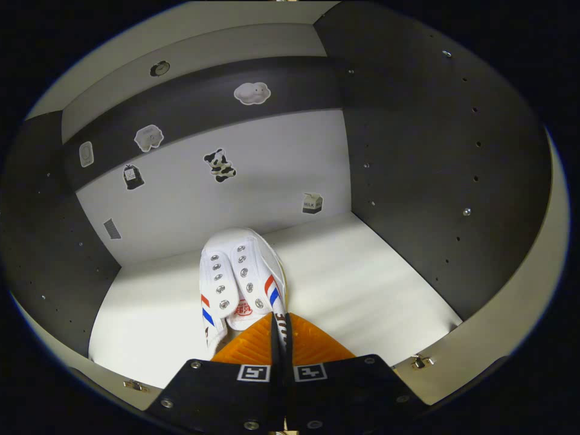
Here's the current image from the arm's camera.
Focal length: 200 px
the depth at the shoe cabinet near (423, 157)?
approx. 0.14 meters
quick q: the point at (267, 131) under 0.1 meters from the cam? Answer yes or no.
no
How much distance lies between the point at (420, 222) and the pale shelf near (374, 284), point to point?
approx. 0.10 meters
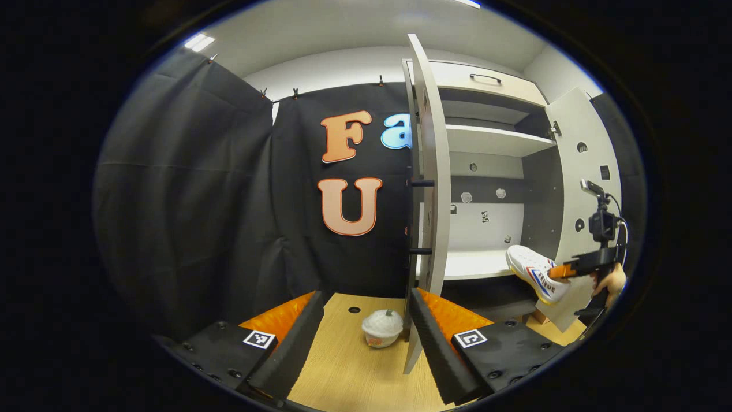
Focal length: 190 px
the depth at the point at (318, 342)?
approx. 0.43 meters
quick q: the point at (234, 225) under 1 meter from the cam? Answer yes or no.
yes
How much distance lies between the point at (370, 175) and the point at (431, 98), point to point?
approx. 0.62 meters
